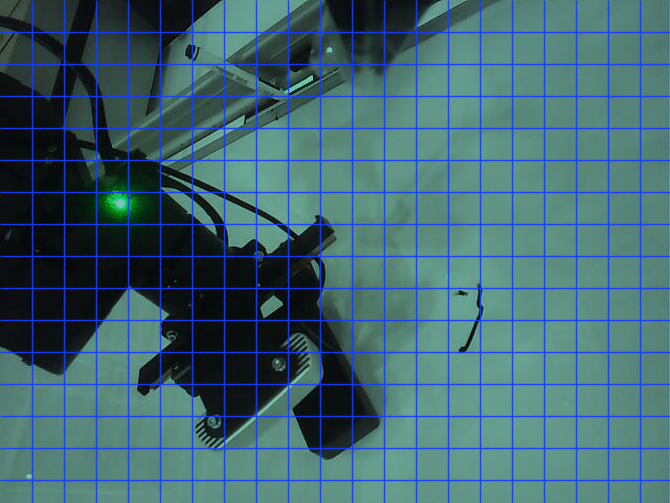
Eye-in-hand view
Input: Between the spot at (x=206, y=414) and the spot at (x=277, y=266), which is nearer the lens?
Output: spot at (x=206, y=414)
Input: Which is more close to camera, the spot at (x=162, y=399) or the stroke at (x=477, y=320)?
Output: stroke at (x=477, y=320)
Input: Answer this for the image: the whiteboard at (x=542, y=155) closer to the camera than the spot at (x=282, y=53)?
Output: Yes.
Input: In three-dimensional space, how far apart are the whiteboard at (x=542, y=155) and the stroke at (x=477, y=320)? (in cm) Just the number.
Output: 12.3
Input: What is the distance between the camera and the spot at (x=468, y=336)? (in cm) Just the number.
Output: 32.1
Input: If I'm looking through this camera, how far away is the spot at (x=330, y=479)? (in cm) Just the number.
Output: 34.9
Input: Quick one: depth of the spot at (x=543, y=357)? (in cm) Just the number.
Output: 28.7
